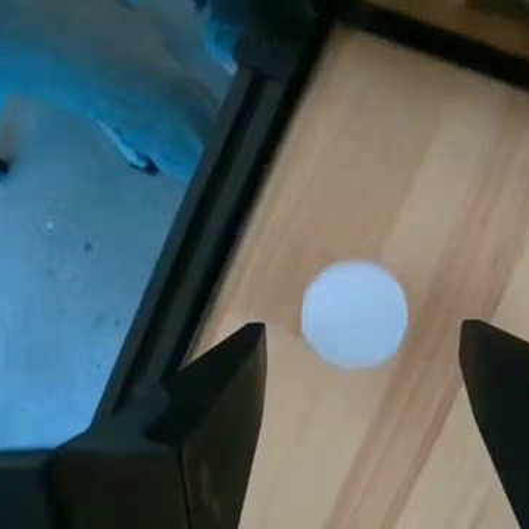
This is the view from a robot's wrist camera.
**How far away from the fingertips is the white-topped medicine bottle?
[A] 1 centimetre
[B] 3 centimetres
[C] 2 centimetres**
A

